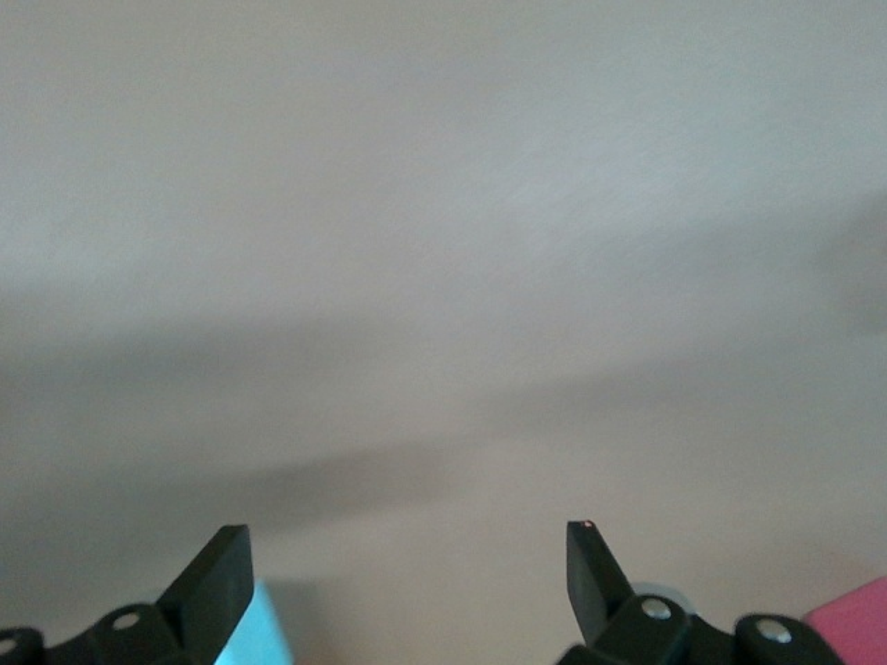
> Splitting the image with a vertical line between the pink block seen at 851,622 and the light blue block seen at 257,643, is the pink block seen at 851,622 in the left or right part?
right
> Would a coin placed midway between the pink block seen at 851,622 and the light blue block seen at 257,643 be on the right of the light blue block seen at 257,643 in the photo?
yes
